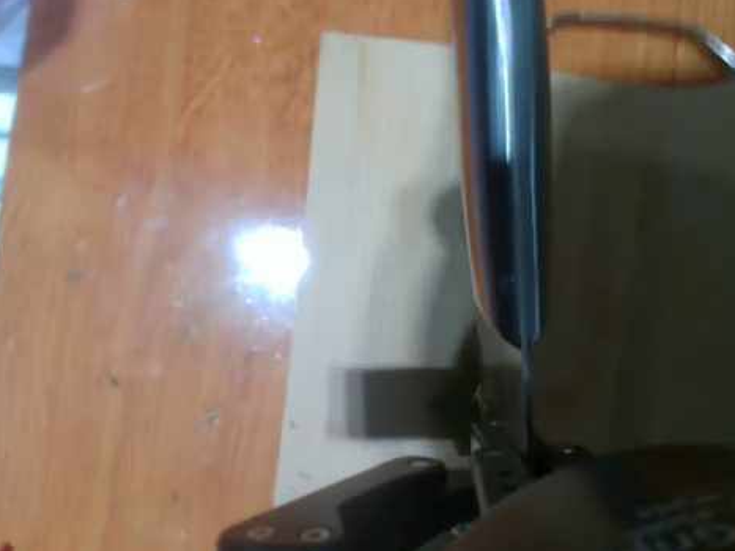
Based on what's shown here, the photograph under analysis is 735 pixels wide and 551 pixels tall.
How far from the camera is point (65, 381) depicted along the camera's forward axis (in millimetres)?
300

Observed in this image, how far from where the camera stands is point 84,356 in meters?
0.299

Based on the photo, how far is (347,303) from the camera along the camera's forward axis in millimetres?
285

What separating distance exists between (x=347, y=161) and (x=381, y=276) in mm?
48

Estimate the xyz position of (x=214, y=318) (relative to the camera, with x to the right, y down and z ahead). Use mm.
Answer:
(-64, 18, 299)

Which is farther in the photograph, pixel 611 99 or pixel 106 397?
pixel 106 397

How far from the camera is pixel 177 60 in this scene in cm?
29.5

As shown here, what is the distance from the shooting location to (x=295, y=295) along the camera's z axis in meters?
0.298

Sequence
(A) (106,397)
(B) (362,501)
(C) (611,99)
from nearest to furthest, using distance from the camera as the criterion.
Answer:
(B) (362,501)
(C) (611,99)
(A) (106,397)

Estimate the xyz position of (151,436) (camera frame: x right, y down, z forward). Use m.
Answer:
(-0.090, 0.068, 0.301)

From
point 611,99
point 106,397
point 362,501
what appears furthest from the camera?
point 106,397

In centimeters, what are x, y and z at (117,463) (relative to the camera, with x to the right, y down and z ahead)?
(-10.5, 7.9, 30.1)

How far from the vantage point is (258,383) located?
30.0 cm

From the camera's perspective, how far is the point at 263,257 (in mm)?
297

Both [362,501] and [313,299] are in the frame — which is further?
[313,299]

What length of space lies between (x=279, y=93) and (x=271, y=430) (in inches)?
5.54

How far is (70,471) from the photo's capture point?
301 millimetres

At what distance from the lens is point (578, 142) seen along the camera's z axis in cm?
28.1

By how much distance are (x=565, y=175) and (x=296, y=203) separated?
110 mm

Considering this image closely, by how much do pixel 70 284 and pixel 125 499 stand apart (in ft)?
0.306

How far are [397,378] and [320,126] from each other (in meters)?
0.105

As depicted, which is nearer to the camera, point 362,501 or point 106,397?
point 362,501

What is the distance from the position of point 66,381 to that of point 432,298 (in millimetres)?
156
